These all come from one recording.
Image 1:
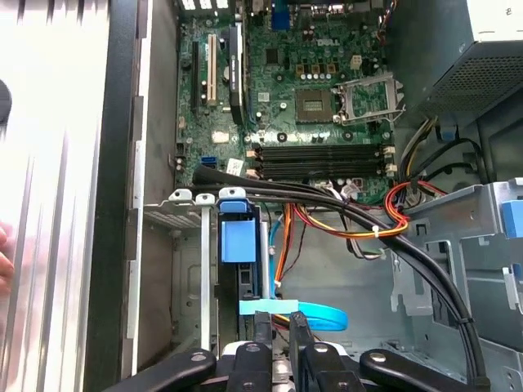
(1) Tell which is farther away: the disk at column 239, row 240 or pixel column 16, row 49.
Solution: pixel column 16, row 49
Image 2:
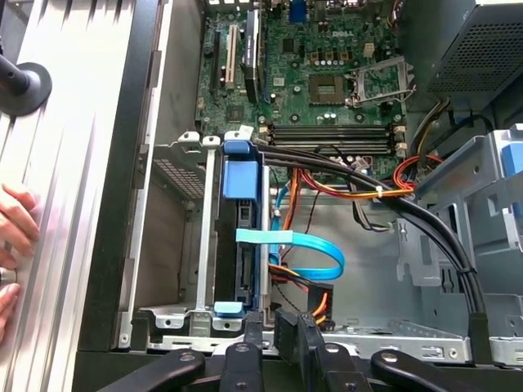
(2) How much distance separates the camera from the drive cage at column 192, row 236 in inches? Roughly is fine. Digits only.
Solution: 14
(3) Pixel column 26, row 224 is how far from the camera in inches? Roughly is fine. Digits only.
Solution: 15
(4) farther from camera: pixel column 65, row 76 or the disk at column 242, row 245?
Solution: pixel column 65, row 76
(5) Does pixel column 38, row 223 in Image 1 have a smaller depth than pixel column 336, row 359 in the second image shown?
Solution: No
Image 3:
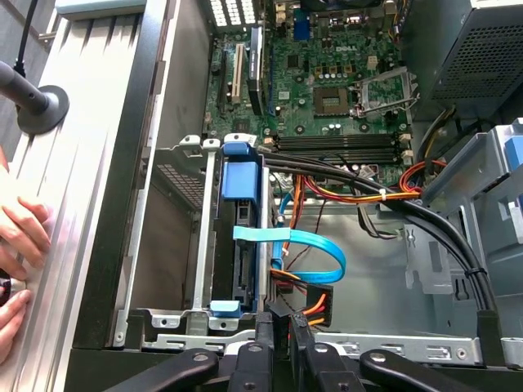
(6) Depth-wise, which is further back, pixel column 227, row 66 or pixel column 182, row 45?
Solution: pixel column 227, row 66
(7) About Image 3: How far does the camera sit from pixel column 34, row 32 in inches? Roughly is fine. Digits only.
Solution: 62
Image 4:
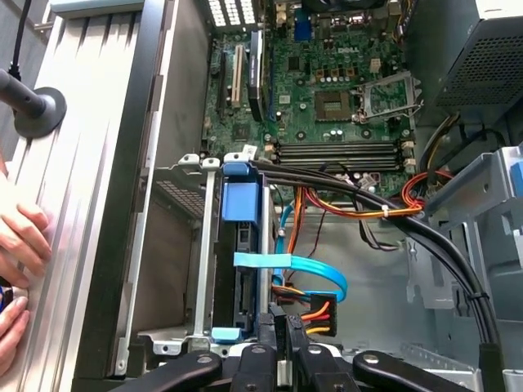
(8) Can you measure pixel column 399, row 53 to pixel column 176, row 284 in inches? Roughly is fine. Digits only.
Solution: 15
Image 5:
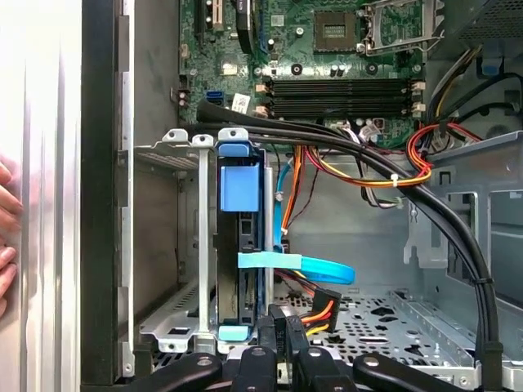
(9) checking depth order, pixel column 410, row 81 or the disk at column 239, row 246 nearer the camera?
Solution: disk at column 239, row 246
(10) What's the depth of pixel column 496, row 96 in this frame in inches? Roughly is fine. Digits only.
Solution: 13
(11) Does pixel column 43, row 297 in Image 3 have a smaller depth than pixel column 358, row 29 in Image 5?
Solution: No
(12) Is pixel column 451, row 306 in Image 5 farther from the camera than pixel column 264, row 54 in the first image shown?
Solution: No
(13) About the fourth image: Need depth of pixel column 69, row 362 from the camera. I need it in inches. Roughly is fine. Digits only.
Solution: 14
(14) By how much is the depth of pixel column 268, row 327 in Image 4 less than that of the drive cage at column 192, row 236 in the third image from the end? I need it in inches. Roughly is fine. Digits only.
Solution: 9
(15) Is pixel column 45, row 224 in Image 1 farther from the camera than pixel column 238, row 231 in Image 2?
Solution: Yes
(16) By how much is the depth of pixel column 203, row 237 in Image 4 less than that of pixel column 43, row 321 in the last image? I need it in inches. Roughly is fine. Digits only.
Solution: 6
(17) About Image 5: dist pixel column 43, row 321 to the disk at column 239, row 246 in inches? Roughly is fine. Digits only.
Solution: 12
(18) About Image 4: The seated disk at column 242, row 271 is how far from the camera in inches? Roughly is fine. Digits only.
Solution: 8
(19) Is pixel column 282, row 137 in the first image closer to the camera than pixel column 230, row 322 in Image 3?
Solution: No
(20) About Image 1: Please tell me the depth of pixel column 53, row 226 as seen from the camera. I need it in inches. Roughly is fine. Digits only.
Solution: 15
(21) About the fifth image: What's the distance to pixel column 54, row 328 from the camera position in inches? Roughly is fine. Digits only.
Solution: 14
